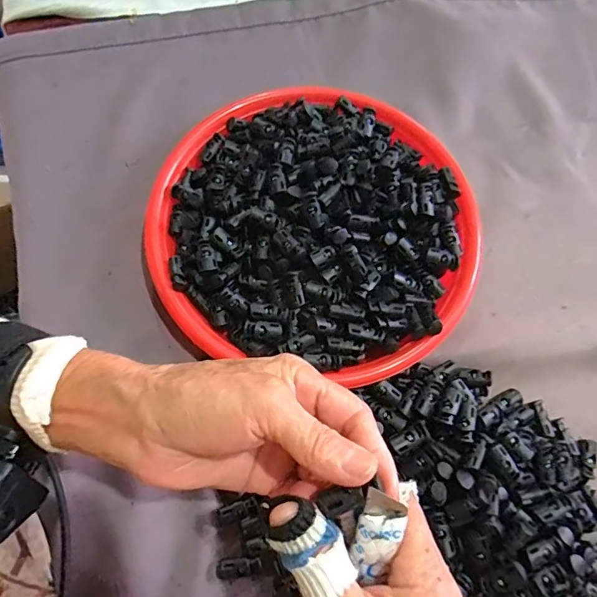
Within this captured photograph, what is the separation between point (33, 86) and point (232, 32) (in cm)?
19.1

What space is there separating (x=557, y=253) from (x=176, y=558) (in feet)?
1.245

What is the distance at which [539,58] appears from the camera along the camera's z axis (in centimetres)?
46.6

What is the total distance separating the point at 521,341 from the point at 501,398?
49 mm

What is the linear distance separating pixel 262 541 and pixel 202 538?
4.0 cm

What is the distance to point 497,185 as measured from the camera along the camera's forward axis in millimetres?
421

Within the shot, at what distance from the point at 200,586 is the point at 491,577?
185 millimetres

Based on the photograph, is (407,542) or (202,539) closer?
(407,542)

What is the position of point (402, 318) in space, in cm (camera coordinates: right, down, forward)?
(7.6, 1.5, 34.6)

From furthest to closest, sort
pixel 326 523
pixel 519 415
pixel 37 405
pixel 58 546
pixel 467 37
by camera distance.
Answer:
1. pixel 467 37
2. pixel 519 415
3. pixel 58 546
4. pixel 37 405
5. pixel 326 523

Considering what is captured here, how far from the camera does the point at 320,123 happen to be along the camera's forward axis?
397mm

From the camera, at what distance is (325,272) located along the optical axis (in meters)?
0.349

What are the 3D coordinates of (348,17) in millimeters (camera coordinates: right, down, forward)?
(49, -278, 466)

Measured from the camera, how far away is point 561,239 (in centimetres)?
40.8

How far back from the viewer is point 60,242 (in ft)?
1.244

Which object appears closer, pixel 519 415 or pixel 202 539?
pixel 202 539

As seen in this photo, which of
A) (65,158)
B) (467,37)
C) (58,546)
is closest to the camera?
(58,546)

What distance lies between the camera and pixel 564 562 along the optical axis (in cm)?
29.9

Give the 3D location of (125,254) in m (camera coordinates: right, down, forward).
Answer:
(-0.142, -0.036, 0.385)

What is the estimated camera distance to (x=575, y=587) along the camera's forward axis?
0.304 m

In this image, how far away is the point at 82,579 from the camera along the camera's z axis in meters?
0.303

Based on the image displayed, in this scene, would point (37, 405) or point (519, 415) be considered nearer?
point (37, 405)

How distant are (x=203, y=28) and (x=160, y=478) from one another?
429 millimetres
